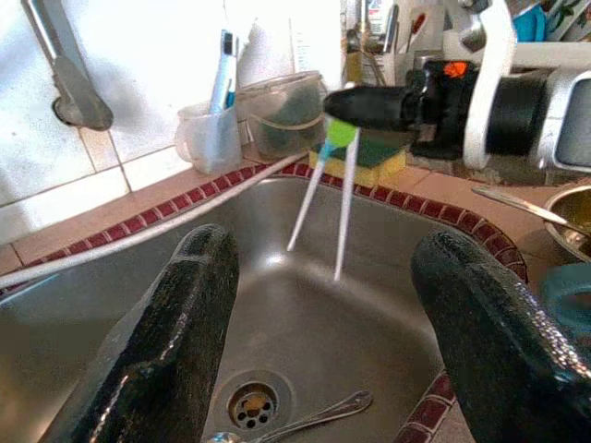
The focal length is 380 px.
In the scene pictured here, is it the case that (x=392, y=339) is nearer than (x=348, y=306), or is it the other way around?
(x=392, y=339)

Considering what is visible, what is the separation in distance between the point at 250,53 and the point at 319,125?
0.154 m

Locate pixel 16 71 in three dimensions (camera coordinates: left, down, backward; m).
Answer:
(0.266, -0.140, -0.349)

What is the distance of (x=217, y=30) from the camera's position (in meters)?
0.487

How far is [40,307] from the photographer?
1.136 feet

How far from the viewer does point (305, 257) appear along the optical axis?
52.8 cm

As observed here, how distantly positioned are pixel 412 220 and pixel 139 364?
36.2cm

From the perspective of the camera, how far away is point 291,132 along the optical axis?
0.472 meters

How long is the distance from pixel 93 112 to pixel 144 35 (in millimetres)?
140

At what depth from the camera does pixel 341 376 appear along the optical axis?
410 millimetres

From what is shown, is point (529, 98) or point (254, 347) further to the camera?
point (254, 347)

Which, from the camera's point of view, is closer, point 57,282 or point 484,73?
point 484,73

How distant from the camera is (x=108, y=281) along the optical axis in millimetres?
386

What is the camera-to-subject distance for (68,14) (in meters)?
0.367

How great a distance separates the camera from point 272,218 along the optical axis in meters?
0.507

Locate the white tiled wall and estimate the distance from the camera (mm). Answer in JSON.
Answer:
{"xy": [166, 54], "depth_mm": 450}

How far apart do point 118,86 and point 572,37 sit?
2.735 feet

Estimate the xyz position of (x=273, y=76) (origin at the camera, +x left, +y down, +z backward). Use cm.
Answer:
(3.9, -22.2, -57.5)
